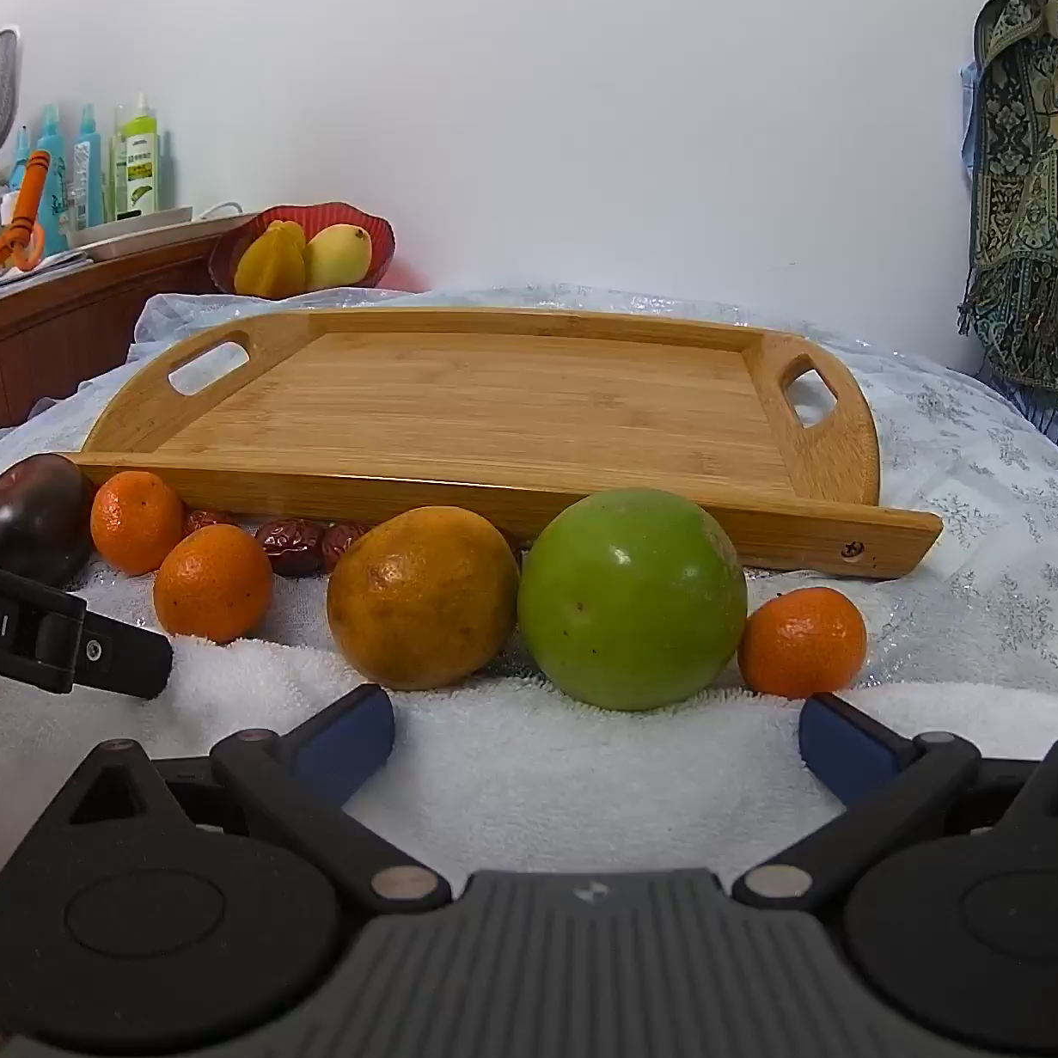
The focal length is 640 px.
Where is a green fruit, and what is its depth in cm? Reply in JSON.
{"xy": [632, 584], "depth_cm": 13.8}
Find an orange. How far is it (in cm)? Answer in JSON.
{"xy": [804, 642], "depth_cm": 15.1}
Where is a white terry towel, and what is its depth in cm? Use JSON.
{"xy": [504, 774], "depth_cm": 13.0}
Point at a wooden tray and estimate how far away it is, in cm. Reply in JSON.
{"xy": [375, 413], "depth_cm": 28.9}
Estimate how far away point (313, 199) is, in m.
0.700
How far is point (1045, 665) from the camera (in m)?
0.178
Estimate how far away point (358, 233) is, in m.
0.566
